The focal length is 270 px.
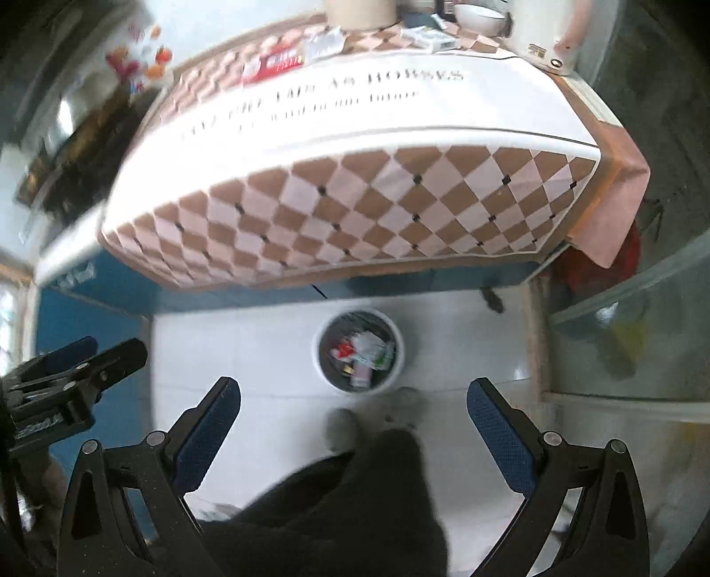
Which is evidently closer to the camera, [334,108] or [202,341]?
[334,108]

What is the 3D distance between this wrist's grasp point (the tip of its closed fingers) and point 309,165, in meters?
0.25

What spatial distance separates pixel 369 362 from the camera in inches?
32.99

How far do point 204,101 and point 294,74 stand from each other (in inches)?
7.94

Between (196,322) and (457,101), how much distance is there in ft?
4.31

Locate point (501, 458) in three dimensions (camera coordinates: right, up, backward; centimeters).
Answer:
(5.4, -5.8, -7.8)

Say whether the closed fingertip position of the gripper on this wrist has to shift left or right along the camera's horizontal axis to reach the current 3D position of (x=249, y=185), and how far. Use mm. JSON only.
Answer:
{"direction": "left", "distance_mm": 134}

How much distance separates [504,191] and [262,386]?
1.05 meters

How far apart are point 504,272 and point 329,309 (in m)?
0.65

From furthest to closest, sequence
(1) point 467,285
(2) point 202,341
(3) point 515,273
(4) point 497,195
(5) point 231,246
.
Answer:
(2) point 202,341, (1) point 467,285, (3) point 515,273, (5) point 231,246, (4) point 497,195

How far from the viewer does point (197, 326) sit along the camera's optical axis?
1149mm

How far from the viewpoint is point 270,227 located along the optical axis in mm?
390

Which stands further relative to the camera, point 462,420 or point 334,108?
point 462,420

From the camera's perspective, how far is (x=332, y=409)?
38.27 inches

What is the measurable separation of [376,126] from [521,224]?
28.3cm

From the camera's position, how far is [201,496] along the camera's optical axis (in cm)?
95.5

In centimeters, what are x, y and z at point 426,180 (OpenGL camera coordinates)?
(8.9, 14.9, -30.6)

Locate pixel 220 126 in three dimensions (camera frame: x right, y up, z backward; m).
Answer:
(-0.209, 0.272, -0.321)

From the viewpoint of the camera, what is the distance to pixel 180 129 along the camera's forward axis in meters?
0.35

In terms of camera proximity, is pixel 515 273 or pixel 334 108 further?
pixel 515 273

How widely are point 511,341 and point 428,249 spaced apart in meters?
0.69

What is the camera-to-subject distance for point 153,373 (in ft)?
3.76

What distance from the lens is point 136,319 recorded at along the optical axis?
109.4cm

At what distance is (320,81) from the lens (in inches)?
12.00

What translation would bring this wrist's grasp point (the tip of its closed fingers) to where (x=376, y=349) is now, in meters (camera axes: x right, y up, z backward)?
(0.068, -0.115, -0.725)

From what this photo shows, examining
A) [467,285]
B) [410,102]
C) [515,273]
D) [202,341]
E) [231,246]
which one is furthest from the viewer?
[202,341]

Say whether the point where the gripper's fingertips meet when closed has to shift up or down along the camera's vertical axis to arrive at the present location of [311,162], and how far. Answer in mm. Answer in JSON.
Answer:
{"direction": "up", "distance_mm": 194}
